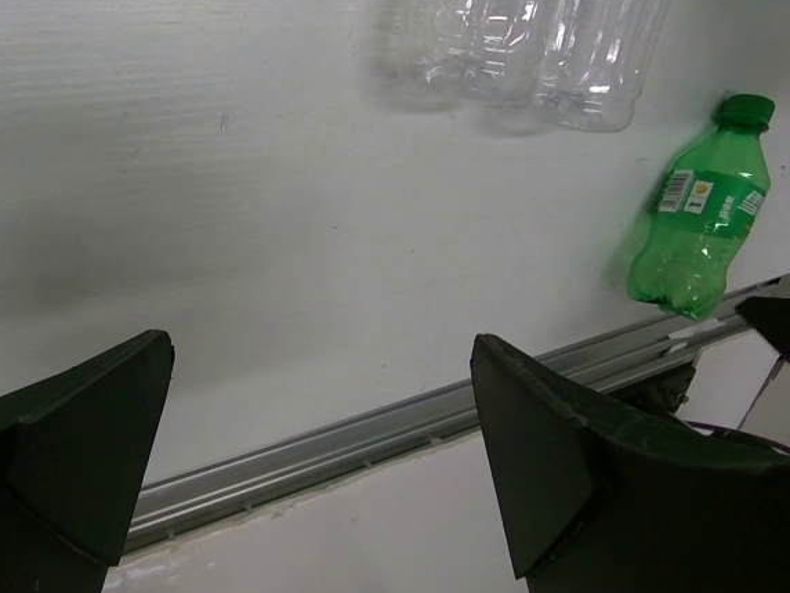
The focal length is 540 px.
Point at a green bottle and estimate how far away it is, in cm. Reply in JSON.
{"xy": [717, 181], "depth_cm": 36.3}
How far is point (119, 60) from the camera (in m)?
0.207
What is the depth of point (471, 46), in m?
0.274
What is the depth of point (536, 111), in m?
0.315
